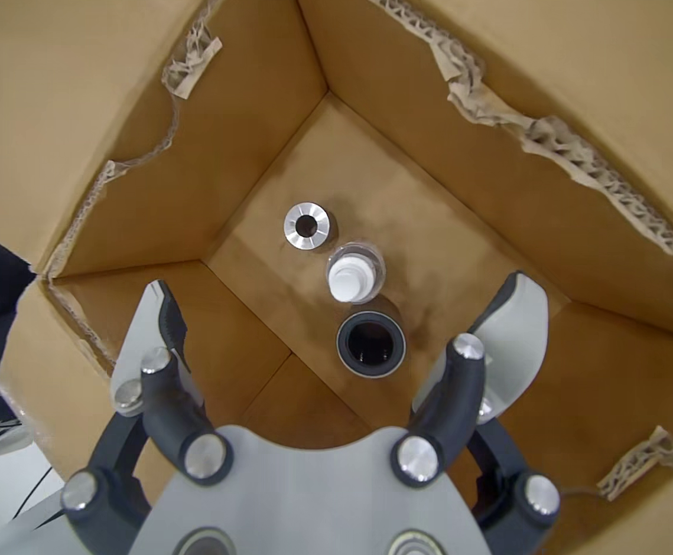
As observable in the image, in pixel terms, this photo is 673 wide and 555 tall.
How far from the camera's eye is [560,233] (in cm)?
15.9

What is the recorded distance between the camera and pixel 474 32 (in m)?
0.095

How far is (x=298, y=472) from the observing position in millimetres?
58

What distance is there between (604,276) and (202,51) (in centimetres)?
25.3

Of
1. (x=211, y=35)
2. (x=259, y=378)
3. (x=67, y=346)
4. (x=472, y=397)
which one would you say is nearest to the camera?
(x=472, y=397)

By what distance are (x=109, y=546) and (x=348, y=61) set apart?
0.233 metres

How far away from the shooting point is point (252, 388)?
21.7cm

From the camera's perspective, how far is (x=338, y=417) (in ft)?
0.875

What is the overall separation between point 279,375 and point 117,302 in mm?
138

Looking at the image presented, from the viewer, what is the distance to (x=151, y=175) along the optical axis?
163 mm

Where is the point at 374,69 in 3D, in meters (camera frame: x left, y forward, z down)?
(-0.022, 0.153, -0.120)

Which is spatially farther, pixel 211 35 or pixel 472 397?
pixel 211 35

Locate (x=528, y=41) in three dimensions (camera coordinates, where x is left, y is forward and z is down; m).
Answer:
(-0.069, 0.092, -0.084)

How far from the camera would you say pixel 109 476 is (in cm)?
6.3

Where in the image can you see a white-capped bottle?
(354, 273)

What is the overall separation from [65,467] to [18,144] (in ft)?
0.679

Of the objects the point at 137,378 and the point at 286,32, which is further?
the point at 286,32

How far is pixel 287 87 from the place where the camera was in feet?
0.657
